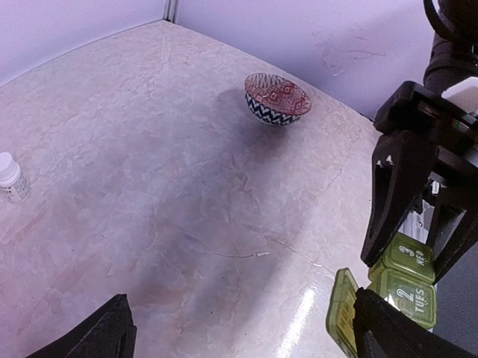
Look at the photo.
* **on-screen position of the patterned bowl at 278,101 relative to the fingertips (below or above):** Above
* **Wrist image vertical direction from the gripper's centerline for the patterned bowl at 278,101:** Up
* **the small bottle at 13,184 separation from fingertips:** 28.1 cm
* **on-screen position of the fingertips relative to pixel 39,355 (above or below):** Above
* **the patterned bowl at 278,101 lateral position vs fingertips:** Right by 7.2 cm
